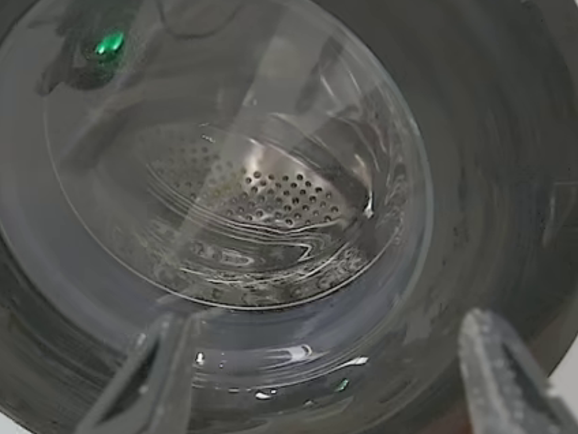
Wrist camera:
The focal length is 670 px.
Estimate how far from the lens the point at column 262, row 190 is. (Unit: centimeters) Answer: Looks like 49.7 cm.
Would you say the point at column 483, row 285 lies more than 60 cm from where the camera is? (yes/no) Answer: no
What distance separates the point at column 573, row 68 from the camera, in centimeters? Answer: Looks like 34.0 cm.
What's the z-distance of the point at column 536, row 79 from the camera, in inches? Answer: It's 13.8 in away.
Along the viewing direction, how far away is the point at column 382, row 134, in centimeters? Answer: 44.1 cm.
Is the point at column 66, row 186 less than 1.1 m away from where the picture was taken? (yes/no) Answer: yes
